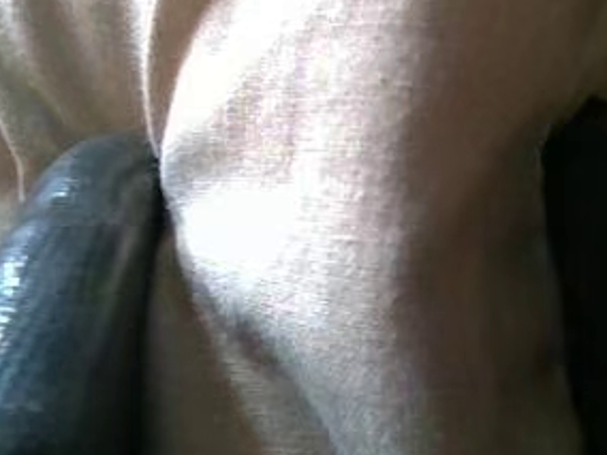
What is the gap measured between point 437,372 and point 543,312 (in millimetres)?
13

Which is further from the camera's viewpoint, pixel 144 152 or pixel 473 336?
pixel 144 152

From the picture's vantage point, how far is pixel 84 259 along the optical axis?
0.07 m

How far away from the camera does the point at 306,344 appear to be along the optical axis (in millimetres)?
66

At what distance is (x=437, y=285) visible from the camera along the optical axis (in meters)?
0.06

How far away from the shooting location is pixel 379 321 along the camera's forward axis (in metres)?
0.06

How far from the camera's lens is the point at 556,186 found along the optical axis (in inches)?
2.91

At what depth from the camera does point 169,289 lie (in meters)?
0.08

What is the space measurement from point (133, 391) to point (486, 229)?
3.1cm

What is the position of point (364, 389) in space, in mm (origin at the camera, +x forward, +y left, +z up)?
(63, -4, -12)

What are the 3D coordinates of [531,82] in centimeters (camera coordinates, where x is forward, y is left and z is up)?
(6.3, -1.7, 1.1)

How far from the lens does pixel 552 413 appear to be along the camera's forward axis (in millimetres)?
67

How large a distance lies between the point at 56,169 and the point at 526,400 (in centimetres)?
5.0

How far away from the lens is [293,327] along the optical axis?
0.07 meters

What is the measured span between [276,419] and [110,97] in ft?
0.13

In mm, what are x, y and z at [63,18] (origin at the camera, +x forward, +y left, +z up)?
(92, 26, 22)

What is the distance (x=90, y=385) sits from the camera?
0.201ft

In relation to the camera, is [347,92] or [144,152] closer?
[347,92]
